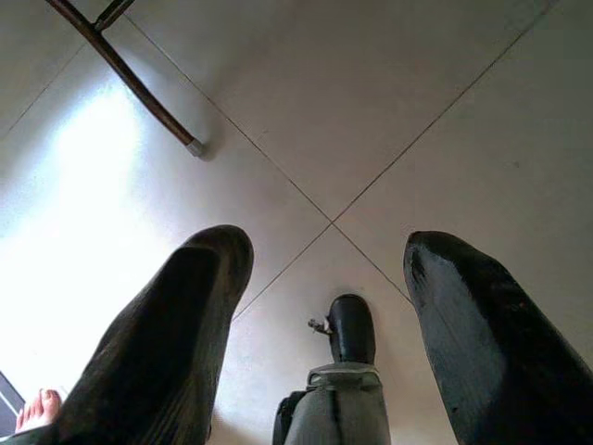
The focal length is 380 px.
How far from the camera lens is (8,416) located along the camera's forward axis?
2.380 ft

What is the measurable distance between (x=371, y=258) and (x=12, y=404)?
29.28 inches

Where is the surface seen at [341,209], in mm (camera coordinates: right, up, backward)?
(71, 16, -626)

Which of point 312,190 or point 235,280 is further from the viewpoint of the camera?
point 312,190

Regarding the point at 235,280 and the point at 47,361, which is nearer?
the point at 235,280

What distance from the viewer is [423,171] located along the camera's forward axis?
61.2 centimetres

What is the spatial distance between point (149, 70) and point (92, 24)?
0.139 m

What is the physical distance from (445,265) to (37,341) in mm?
856

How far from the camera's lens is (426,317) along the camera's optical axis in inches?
3.50

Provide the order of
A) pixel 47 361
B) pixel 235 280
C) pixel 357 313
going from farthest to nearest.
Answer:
pixel 47 361 → pixel 357 313 → pixel 235 280

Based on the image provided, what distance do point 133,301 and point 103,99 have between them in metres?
0.771

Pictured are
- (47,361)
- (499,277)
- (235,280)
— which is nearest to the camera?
(499,277)

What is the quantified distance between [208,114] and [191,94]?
0.052m

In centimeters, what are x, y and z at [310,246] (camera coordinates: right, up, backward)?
(2.0, -4.5, -63.0)

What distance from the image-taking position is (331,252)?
0.624m

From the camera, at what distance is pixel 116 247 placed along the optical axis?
0.691 m

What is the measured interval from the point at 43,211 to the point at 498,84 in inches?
33.80

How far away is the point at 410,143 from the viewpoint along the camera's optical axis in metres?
0.618

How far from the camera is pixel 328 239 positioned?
626 mm

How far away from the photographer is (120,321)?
0.205 ft

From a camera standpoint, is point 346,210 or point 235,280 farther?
point 346,210

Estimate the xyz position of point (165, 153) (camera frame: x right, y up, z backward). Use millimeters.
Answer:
(-244, 120, -682)

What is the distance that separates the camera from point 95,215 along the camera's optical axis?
0.701 meters
